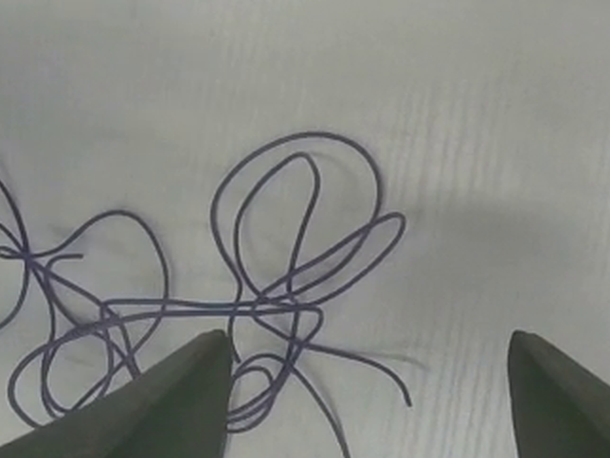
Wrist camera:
Operator: Quick one: depth of the spot at (46, 0)?
Robot: 306 millimeters
Operator: Which is further off, the spot at (150, 137) or the spot at (582, 142)?
Robot: the spot at (150, 137)
Operator: Estimate how far from the lens the spot at (351, 432) is.
Robot: 280 millimeters
Operator: Give the 3D distance separating the spot at (501, 424) and the spot at (150, 137).
Robot: 173 millimeters
Operator: What depth does the camera see the spot at (582, 228) at?
Robot: 248 millimeters
Operator: How far away does the spot at (548, 2) sit from the point where this was shot?
Robot: 247 millimeters
Operator: From the camera, how far is the spot at (501, 424)?
Robot: 262 millimeters
